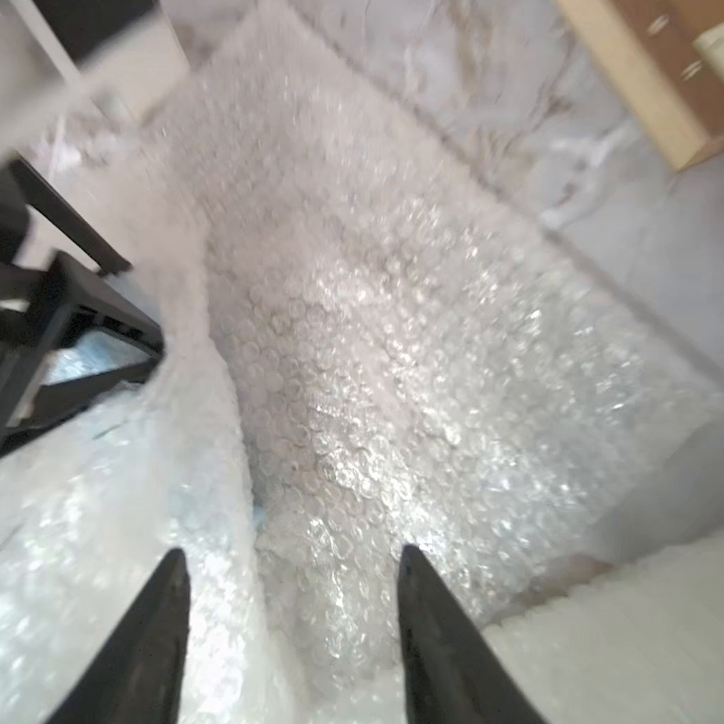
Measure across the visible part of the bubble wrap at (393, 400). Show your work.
Real span ≈ 30.4 cm
Endpoints: (156, 120), (538, 571)
Apparent span = sqrt((538 - 156)^2 + (571 - 120)^2) = 591 px
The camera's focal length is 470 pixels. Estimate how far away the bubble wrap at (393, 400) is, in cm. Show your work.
Depth = focal length * real span / apparent span = 470 * 30.4 / 591 = 24.2 cm
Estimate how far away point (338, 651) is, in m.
0.207
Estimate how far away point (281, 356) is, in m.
0.244
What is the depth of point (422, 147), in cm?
25.3
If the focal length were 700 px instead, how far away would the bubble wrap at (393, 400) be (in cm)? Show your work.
Depth = focal length * real span / apparent span = 700 * 30.4 / 591 = 36.0 cm
